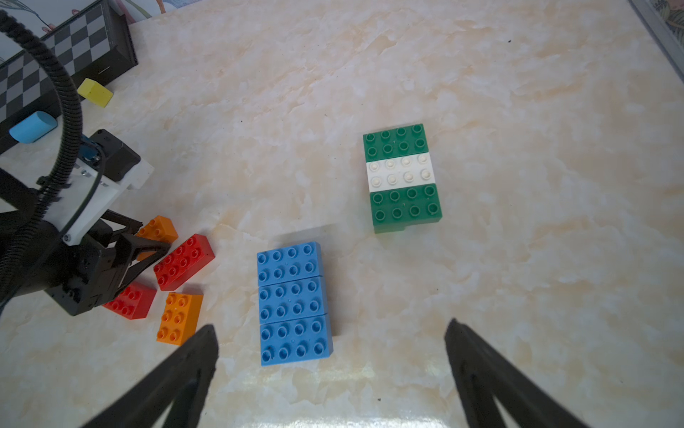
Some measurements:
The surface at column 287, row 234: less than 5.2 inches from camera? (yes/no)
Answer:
No.
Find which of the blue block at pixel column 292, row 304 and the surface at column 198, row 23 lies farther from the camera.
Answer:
The surface at column 198, row 23.
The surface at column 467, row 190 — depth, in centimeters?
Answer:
26.5 centimeters.
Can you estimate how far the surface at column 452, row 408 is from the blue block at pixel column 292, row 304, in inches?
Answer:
6.5 inches.
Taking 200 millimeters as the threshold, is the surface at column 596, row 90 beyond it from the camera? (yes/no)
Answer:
Yes.
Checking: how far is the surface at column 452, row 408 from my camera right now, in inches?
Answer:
8.3 inches.
